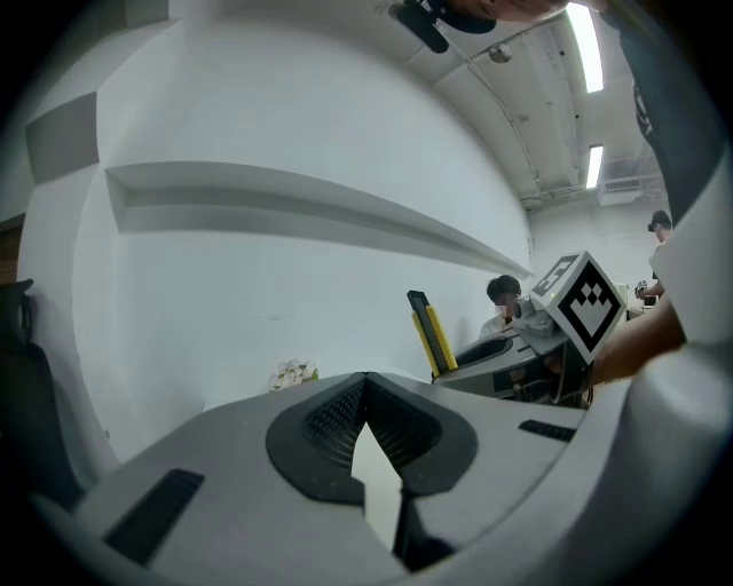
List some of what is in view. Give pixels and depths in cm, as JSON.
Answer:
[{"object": "knife", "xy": [433, 334], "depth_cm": 16.8}]

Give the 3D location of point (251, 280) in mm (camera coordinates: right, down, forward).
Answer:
(-354, -32, 486)

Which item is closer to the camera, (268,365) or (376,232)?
(268,365)

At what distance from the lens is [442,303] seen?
3.318 ft

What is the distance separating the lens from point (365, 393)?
0.100m

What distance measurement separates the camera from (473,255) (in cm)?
126.4

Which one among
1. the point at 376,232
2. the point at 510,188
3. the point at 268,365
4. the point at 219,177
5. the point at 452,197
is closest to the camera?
the point at 219,177

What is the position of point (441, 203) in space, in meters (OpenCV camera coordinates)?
(0.390, -0.447, 0.776)

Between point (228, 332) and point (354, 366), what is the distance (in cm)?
48.8

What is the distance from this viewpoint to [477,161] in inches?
46.04

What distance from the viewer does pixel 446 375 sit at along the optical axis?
15.0 cm

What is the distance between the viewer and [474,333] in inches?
51.15

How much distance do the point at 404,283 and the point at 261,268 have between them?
0.622 meters

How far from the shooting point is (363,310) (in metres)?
0.707

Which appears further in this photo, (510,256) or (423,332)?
(510,256)

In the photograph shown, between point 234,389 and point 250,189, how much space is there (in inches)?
26.08

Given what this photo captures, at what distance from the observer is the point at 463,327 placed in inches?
46.12

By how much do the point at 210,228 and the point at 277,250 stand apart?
0.229 metres
